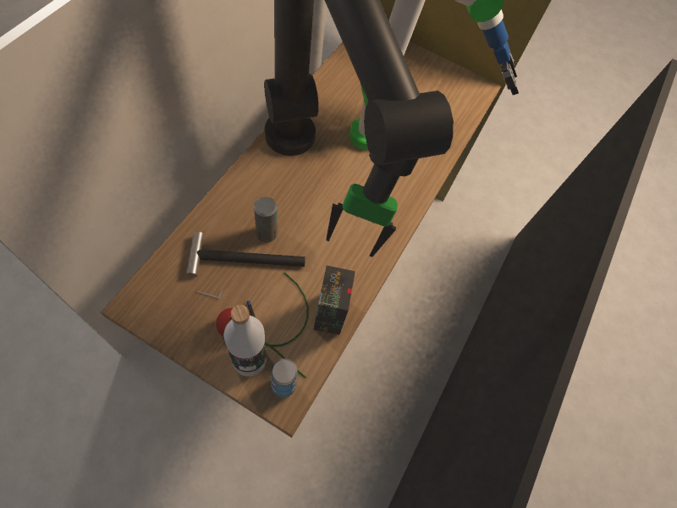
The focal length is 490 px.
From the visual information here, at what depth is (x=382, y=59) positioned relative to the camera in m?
0.791

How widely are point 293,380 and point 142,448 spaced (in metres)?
0.932

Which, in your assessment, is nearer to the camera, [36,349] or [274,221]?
[274,221]

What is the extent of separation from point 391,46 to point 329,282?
18.49 inches

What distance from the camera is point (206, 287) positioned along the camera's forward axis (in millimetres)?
1169

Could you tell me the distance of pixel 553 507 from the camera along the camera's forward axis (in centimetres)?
165.9

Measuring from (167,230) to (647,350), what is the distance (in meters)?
1.865

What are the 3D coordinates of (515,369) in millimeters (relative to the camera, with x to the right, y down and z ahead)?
(400, 260, 1112)

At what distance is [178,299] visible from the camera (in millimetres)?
1149

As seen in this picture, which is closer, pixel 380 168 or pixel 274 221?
pixel 380 168

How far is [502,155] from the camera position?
2334 millimetres

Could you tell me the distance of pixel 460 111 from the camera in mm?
1513

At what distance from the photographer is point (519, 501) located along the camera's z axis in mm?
761

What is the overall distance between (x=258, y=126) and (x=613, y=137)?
1121mm

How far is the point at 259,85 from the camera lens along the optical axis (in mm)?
1577

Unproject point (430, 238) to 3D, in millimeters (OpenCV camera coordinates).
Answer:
(388, -66, 2085)

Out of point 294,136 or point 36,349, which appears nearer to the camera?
point 294,136
